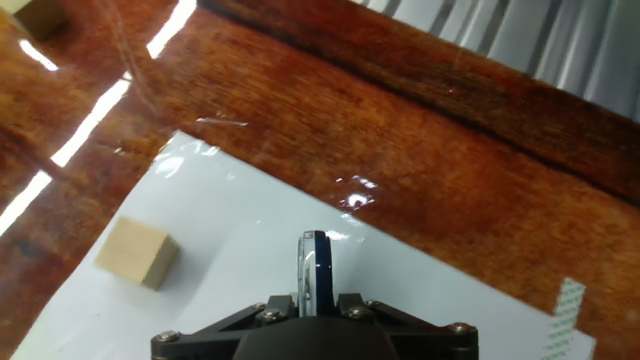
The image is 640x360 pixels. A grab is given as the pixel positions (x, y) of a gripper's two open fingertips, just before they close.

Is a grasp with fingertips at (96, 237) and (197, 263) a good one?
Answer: Yes

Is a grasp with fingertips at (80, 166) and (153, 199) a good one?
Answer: No

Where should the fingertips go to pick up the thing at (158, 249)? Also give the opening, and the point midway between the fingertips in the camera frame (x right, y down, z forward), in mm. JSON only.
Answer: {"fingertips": [[109, 215], [180, 301]], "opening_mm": 71, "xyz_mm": [-107, 48, 270]}

